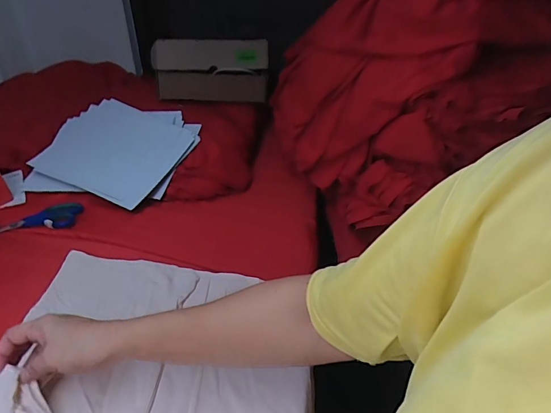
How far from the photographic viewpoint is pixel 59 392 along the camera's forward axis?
41.0 centimetres

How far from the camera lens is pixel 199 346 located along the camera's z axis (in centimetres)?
39.0

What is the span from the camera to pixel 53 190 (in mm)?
733

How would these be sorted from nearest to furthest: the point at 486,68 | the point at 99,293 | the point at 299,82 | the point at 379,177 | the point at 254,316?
the point at 254,316 → the point at 99,293 → the point at 486,68 → the point at 379,177 → the point at 299,82

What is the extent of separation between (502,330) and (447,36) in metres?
0.527

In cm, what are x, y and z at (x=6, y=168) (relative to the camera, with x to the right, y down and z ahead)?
(-56.5, -8.0, 79.3)

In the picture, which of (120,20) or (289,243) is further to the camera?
(120,20)

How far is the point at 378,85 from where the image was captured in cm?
63.8

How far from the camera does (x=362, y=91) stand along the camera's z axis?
0.640 meters

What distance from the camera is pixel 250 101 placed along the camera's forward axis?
3.225 ft

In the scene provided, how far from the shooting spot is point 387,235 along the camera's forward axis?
0.941 ft

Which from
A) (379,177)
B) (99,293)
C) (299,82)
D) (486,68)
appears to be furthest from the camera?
(299,82)

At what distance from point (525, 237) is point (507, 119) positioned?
0.498m

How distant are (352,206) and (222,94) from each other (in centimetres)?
47.1

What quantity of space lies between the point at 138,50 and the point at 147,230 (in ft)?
2.630

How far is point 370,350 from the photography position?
0.315m

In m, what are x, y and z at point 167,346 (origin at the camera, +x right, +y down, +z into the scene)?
(-0.109, 0.141, 0.389)

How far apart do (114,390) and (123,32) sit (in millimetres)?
1095

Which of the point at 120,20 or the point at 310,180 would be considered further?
the point at 120,20

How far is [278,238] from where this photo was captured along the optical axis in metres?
0.712

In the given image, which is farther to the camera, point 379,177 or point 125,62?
point 125,62

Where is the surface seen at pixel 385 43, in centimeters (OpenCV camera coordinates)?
(17.8, -26.6, 65.2)

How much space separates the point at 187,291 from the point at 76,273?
164 millimetres
